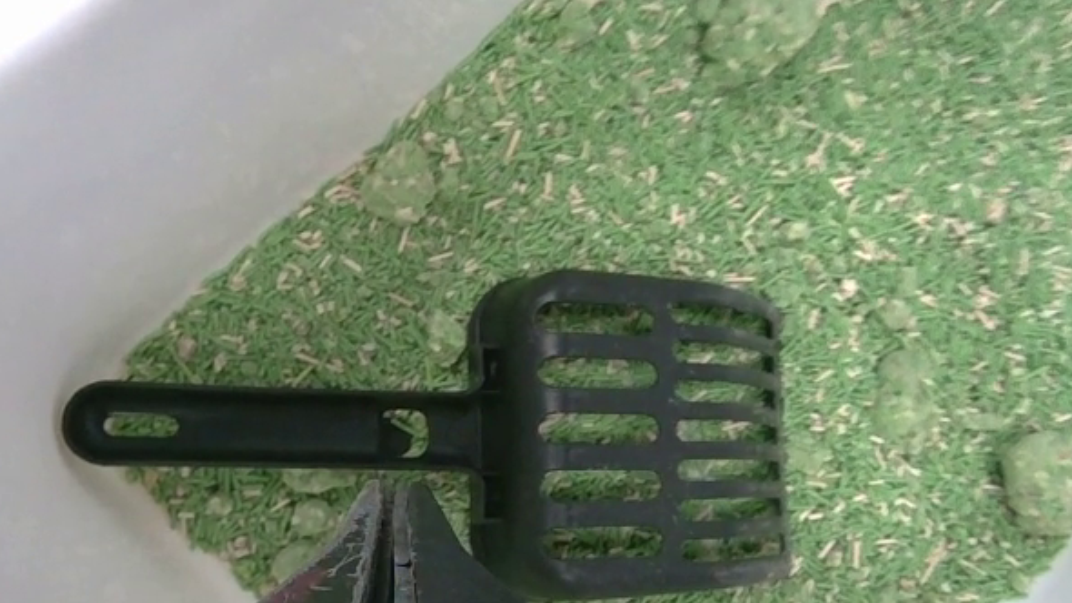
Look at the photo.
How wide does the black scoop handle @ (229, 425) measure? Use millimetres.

21 millimetres

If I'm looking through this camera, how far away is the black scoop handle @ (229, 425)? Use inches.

8.5 inches

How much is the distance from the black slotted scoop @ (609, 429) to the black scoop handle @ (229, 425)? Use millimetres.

106 millimetres

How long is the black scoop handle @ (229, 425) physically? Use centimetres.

11.3 centimetres

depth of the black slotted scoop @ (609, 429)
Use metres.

0.224 metres

